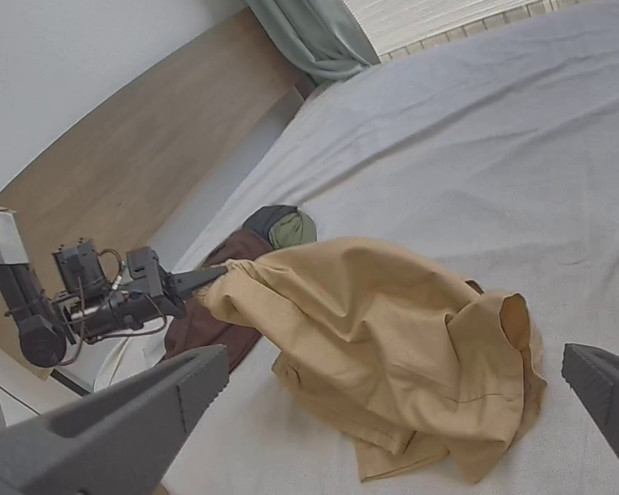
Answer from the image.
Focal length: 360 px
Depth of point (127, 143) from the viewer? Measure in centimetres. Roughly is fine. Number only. 106
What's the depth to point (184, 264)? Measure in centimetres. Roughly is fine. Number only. 107
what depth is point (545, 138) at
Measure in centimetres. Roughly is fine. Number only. 51
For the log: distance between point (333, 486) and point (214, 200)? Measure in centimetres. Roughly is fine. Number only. 105
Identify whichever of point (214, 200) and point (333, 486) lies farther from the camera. point (214, 200)
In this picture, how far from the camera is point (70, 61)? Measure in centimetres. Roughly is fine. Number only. 95
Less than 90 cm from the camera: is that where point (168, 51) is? no
